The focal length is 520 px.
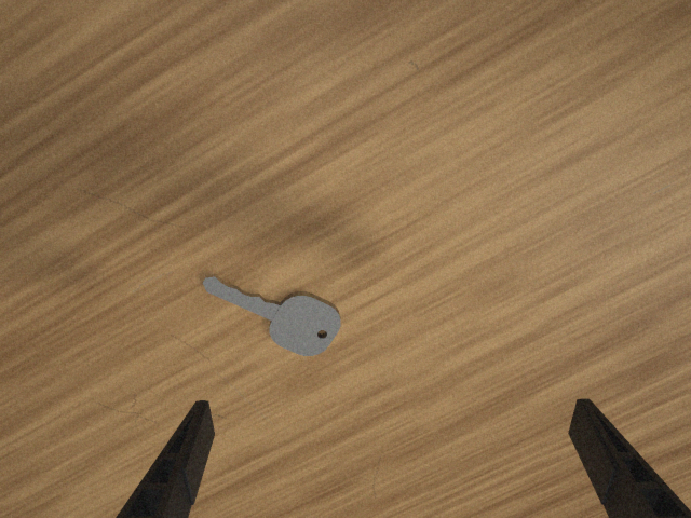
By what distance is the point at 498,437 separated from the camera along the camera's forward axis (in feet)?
0.81

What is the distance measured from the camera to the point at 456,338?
22.0 cm

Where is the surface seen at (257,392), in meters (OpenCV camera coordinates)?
(-0.038, 0.058, 0.224)

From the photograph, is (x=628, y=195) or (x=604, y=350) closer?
(x=628, y=195)

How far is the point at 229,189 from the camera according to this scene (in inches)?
7.31

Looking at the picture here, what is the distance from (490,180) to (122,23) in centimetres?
13.4

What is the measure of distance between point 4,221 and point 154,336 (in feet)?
0.22

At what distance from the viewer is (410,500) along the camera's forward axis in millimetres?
260

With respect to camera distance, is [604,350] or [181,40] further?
[604,350]

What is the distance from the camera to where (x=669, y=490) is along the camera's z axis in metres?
0.12

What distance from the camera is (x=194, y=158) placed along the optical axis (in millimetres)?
180

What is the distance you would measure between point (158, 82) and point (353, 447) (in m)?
0.17

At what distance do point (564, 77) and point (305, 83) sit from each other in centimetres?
8.9

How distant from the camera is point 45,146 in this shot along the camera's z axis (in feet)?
0.57

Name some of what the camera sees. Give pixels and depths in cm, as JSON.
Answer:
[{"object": "key", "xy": [286, 316], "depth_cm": 20.5}]

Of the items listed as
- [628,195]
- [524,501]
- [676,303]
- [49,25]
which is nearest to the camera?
[49,25]

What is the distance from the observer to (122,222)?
188 mm

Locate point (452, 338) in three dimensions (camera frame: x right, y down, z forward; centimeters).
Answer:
(4.6, 3.4, 22.0)
